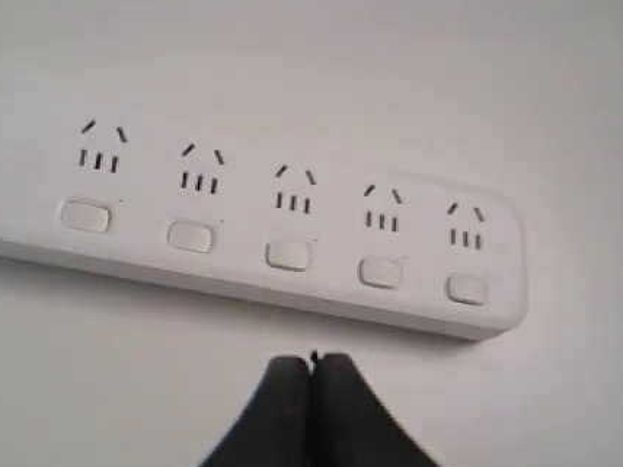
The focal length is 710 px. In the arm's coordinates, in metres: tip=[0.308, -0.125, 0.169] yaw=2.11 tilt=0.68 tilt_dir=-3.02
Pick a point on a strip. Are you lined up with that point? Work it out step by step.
Strip: pixel (239, 211)
Going straight down, the gripper lands at: (164, 433)
Error right in the image ≈ 0.022 m
Error up in the image ≈ 0.088 m
Image right, in the arm's axes = (cos(yaw), sin(yaw)) = (cos(2.11), sin(2.11)) = (-0.513, 0.858)
Image up, in the arm's axes = (-sin(yaw), cos(yaw)) = (-0.858, -0.513)
Move = error right · image right + error up · image up = 0.022 · (-0.513, 0.858) + 0.088 · (-0.858, -0.513) = (-0.087, -0.026) m
New position = tip + move = (0.308, -0.125) + (-0.087, -0.026) = (0.221, -0.151) m
Length of the move = √((-0.087)² + (-0.026)²) = 0.091 m
Lined up (within 0.02 m)? 0.091 ≥ 0.02, so no
